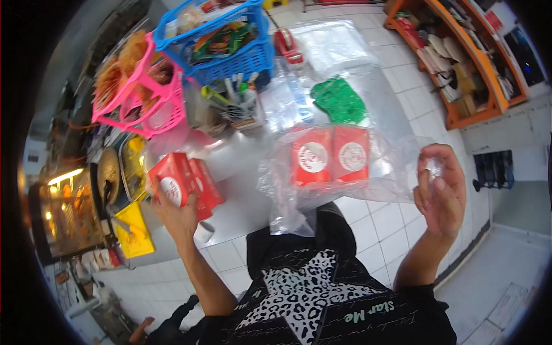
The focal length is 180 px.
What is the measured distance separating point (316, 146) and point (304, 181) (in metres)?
0.102

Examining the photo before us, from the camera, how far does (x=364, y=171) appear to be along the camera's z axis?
504 mm

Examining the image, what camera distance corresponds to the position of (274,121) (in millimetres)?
544

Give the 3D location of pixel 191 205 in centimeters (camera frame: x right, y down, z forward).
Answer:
(-21.4, 7.1, 31.3)

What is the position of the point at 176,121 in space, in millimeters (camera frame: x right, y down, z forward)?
(-437, -184, 521)

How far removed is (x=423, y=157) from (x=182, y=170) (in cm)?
45.5

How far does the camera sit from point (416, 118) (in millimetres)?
1352

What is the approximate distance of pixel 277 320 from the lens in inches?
6.91

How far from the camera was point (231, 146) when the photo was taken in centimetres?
77.6

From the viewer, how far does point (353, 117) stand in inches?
21.13

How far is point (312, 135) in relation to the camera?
49.1cm

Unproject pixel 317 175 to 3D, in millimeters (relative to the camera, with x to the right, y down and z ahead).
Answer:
(61, 12, 483)

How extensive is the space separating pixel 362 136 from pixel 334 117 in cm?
12.3

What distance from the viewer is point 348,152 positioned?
0.491 m

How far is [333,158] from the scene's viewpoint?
499 millimetres

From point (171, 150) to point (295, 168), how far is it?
0.420 m
